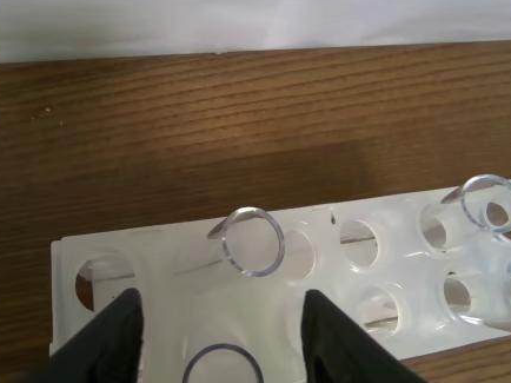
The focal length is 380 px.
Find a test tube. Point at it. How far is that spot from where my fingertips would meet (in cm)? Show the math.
Where the fingertips would meet: at (220, 313), depth ~ 9.6 cm
Test tube: at (479, 212), depth ~ 14.3 cm
Ahead = object depth - fingertip depth = 14.3 - 9.6 = 4.7 cm
Right of the fingertips ~ 9.9 cm
Down from the fingertips ~ -2.0 cm
Straight-line distance = sqrt(ahead**2 + right**2 + down**2) = sqrt(4.7**2 + 9.9**2 + (-2.0)**2) = 11.1 cm
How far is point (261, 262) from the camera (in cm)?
11.8
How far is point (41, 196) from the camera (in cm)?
21.0
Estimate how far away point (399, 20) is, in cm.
26.8
